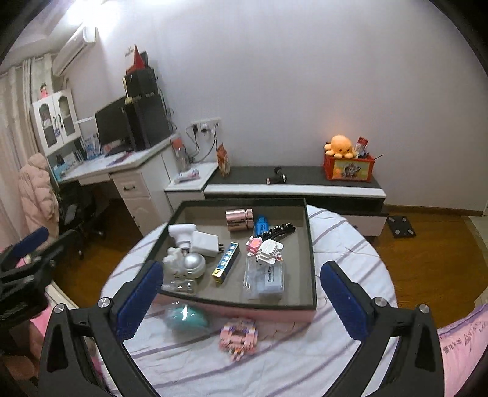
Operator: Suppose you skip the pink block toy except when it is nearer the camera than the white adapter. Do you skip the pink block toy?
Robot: No
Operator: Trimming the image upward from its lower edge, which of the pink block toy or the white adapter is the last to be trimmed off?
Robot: The white adapter
